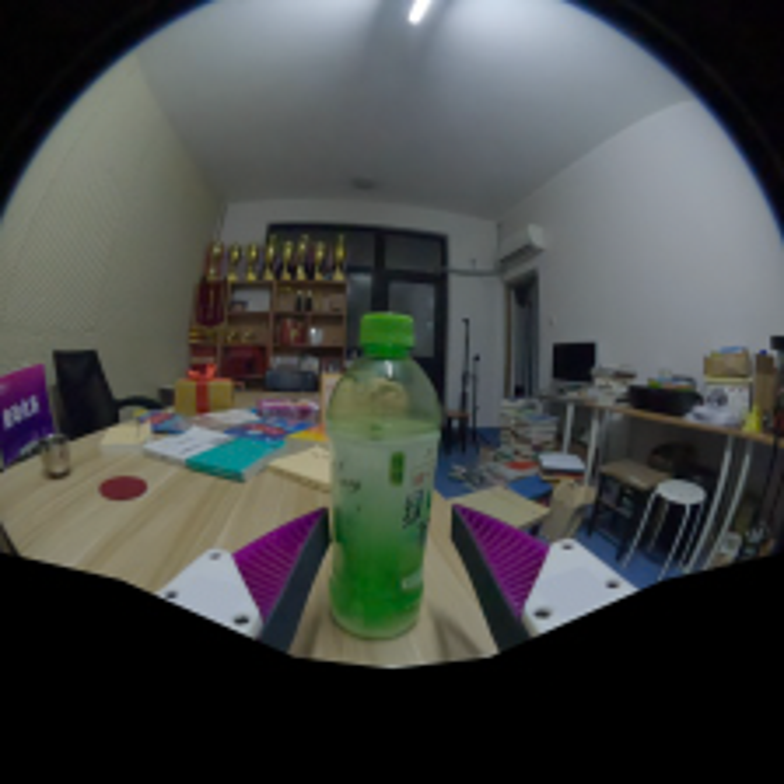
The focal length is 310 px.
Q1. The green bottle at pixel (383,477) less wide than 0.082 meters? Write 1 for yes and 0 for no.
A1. 1

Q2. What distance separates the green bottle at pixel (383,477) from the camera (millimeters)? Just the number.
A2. 133

